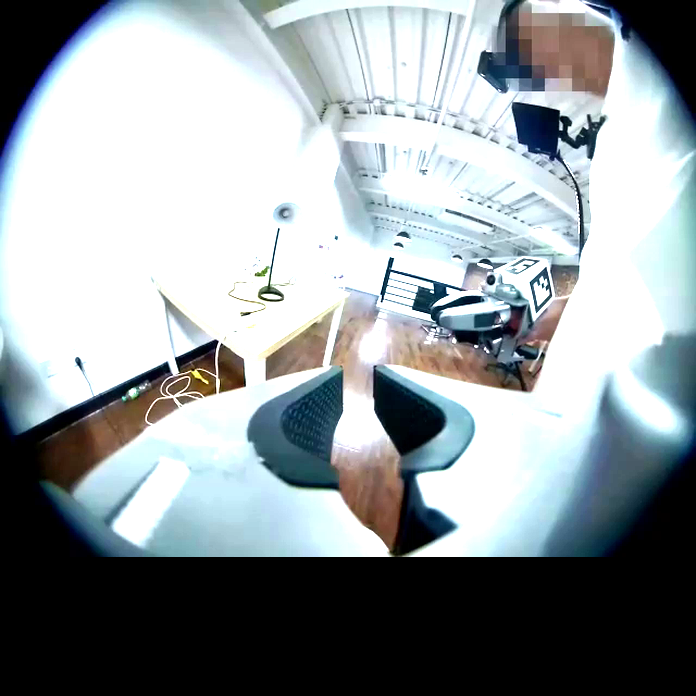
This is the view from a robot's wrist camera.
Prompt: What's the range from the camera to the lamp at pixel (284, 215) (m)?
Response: The depth is 0.72 metres.

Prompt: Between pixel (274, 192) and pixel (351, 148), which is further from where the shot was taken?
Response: Pixel (351, 148), it's more distant.

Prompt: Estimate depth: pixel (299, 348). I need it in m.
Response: About 1.68 metres from the camera.

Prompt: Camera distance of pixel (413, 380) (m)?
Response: Close to 0.07 metres.

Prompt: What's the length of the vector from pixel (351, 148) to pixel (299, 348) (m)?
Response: Roughly 3.26 metres.

